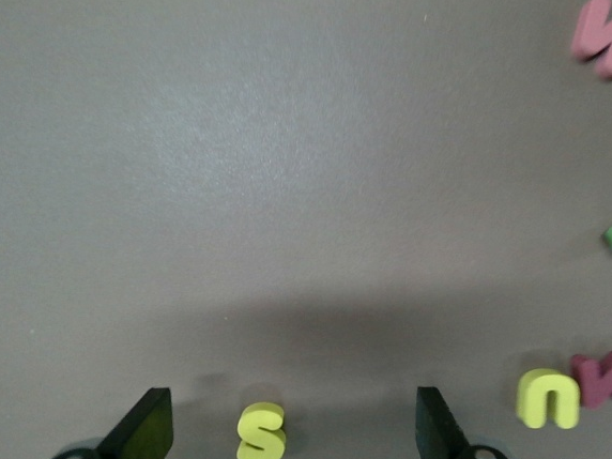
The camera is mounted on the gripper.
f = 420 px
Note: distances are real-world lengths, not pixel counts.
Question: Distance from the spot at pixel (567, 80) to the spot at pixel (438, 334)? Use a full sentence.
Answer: Between the spot at pixel (438, 334) and the spot at pixel (567, 80), the distance is 0.13 meters.

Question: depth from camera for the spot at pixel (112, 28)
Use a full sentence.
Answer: From the viewpoint of this photo, the spot at pixel (112, 28) is 0.18 meters away.

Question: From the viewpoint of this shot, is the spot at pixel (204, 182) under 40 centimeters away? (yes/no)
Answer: Yes.

